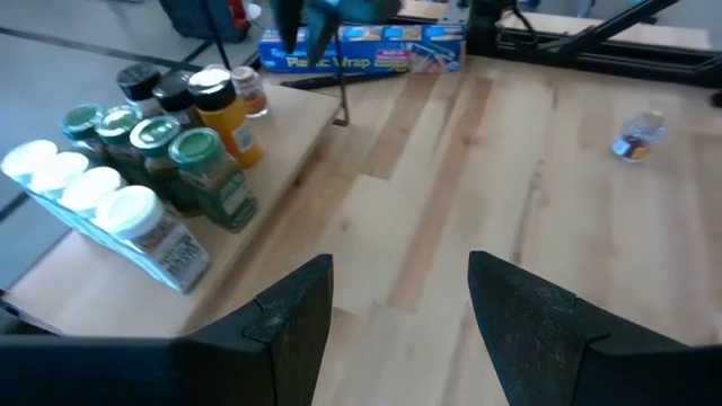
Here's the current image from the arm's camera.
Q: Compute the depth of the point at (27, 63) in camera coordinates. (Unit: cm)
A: Roughly 242 centimeters.
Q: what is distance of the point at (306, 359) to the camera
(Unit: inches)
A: Somewhere near 3 inches.
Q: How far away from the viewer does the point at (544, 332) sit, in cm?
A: About 7 centimeters from the camera.
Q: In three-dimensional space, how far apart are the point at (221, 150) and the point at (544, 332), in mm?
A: Just about 316 millimeters.
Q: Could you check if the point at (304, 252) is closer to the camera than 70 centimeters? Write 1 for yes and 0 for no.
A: 1
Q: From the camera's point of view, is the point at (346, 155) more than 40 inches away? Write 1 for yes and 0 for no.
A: 0
